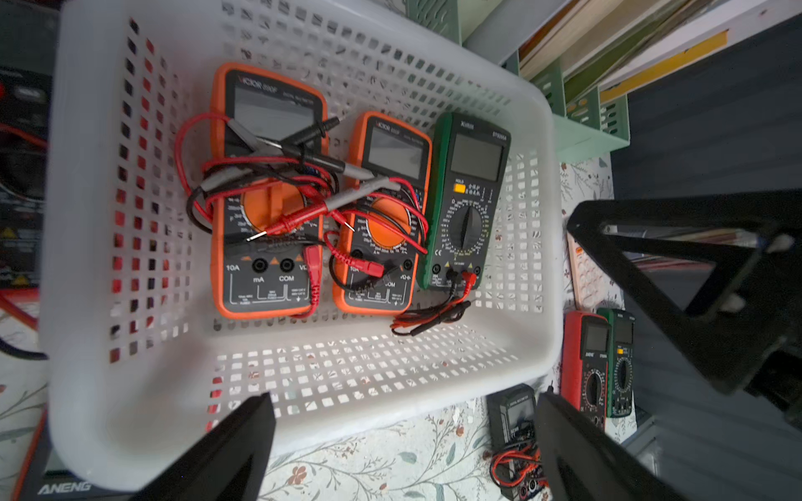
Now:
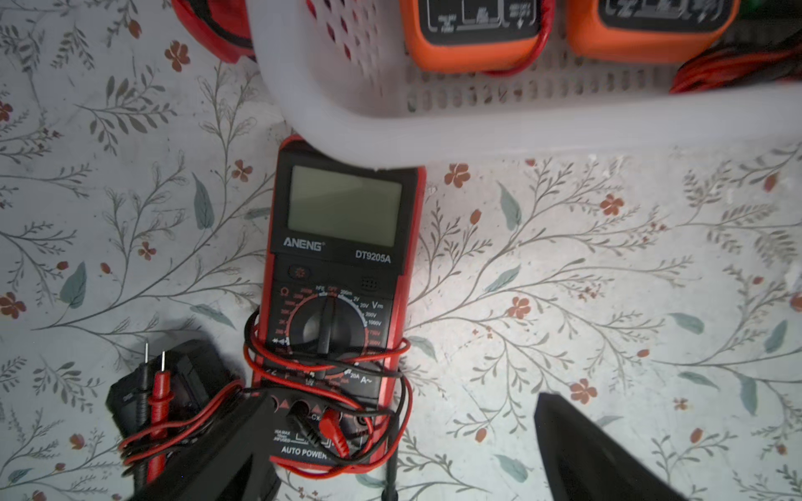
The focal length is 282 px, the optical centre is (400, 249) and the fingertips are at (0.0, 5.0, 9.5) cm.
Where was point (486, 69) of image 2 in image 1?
[276, 317]
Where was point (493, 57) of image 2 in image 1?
[279, 313]
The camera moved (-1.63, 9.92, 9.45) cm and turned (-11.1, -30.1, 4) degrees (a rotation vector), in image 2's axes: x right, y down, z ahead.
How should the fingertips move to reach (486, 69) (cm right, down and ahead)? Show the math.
Match in image 1: (276, 317)
Lens distortion: small, but non-square pixels can throw off triangulation
Depth: about 15.4 cm
Right of the camera: about 4.7 cm
Down from the camera: about -9.2 cm
Offset = (right, down, depth) - fingertips = (4.7, -9.2, 15.4) - (0.0, 5.0, 9.5) = (4.7, -14.2, 5.9) cm
Between the fingers? no
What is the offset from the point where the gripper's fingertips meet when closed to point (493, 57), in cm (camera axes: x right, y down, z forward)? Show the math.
Match in image 1: (279, 313)
Lens distortion: small, but non-square pixels can throw off triangulation
Depth: about 14.7 cm
Right of the camera: about 4.8 cm
Down from the camera: about -9.4 cm
Offset = (right, down, depth) - fingertips = (4.8, -9.4, 14.7) - (0.0, 5.0, 9.5) = (4.8, -14.4, 5.2) cm
Between the fingers? no
